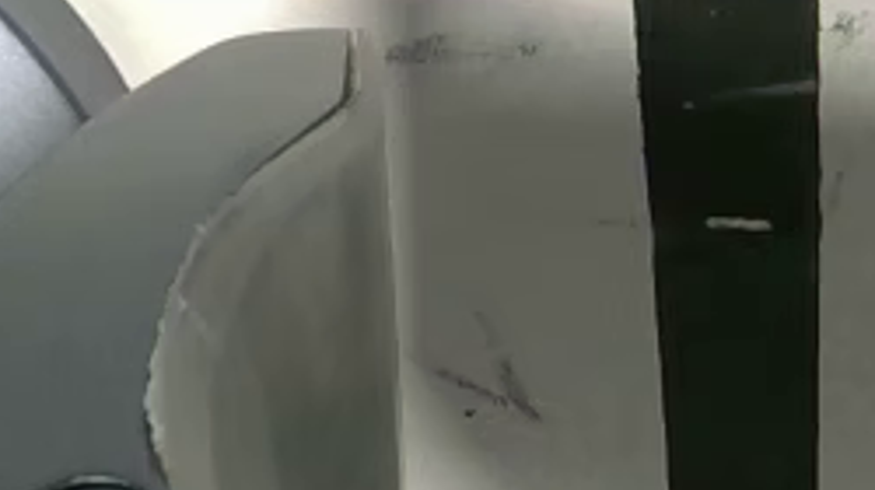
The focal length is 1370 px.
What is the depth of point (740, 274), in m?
0.170
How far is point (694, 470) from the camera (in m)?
0.189
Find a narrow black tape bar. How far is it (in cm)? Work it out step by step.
Pixel: (726, 33)
Endpoints: (640, 49), (818, 47)
Size in pixels = √((818 − 640)² + (49 − 47)²) = 178 px
Actual size ≈ 2.0 cm
Distance = focal length × actual size / size in pixels = 1370 × 2.0 / 178 = 15.4 cm
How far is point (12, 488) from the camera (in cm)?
7.6
